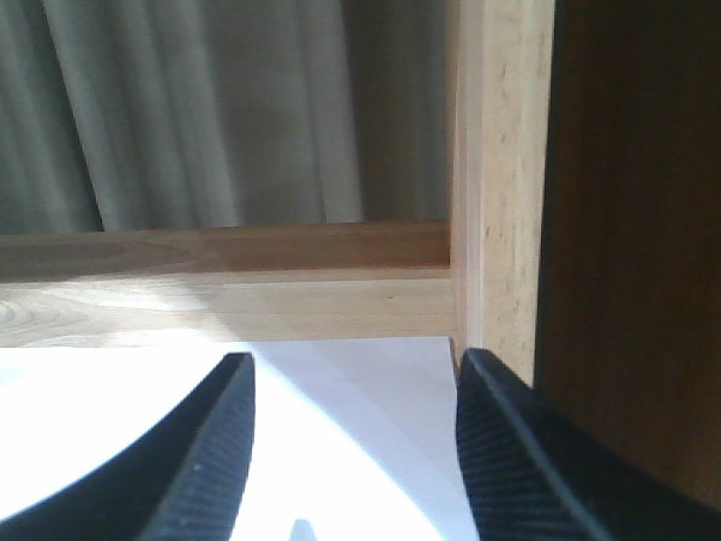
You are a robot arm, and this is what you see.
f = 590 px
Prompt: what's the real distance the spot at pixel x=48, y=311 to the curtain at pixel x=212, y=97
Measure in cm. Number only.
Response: 30.7

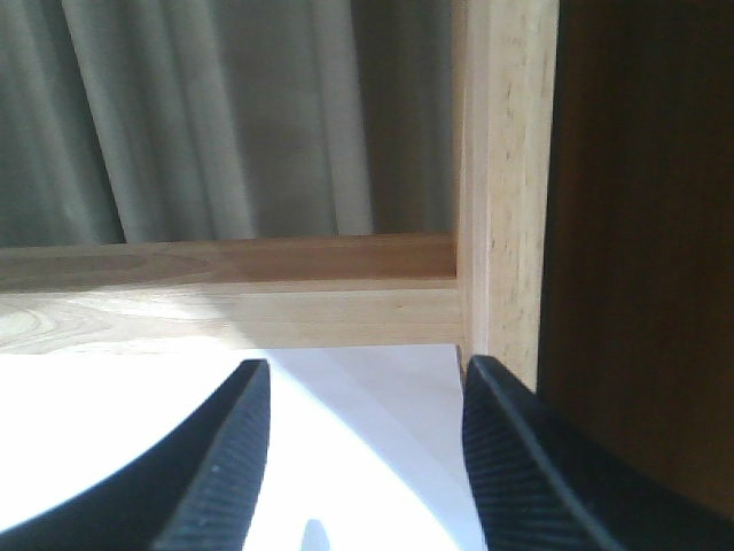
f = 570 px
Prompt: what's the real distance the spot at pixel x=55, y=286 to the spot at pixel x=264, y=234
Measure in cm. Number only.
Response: 29.5

